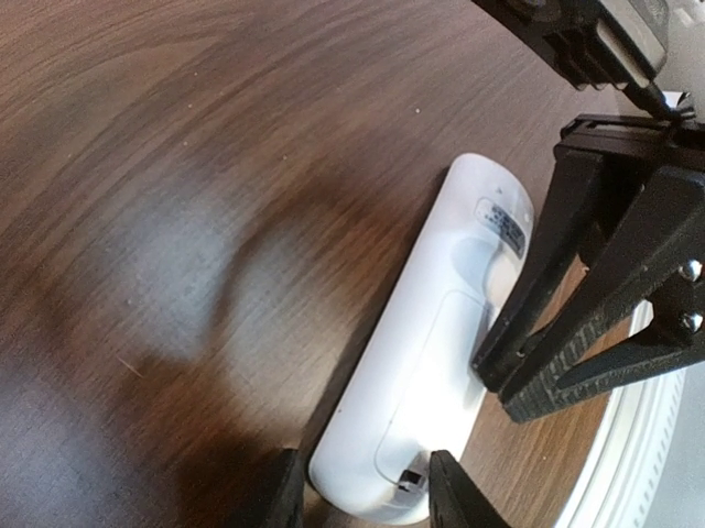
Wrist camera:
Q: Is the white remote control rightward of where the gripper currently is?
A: yes
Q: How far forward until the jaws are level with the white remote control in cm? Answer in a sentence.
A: In the gripper's forward direction, the gap from the tips to the white remote control measures 1.3 centimeters.
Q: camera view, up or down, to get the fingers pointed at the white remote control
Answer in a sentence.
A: Seen from the hand camera, aiming at the white remote control calls for a shift up.
